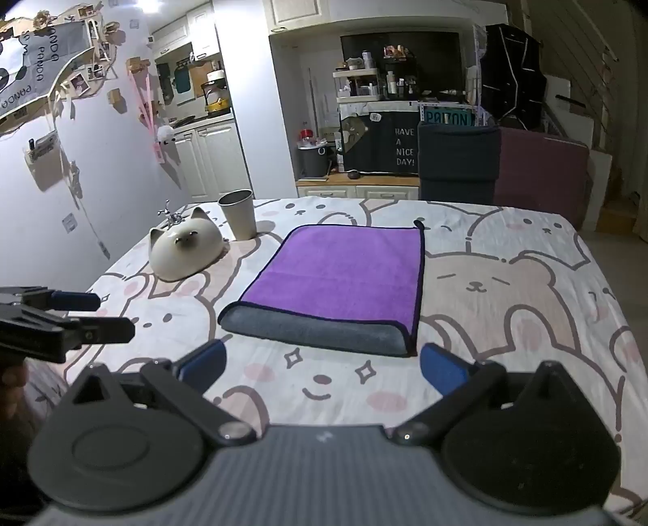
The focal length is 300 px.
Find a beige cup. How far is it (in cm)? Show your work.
Pixel: (237, 207)
Edge pixels: (225, 217), (254, 213)
Size in the image = √((254 − 225)² + (217 − 213)²) = 29 px
Real size ≈ 6.5 cm
Depth = focal length × real size / size in the image = 300 × 6.5 / 29 = 67.2 cm
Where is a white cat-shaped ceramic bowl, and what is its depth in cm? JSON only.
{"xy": [181, 251], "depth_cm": 58.2}
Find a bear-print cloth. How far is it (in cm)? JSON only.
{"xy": [516, 291], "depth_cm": 44.3}
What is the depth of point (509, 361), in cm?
34.3
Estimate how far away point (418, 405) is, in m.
0.326
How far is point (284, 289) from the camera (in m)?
0.528
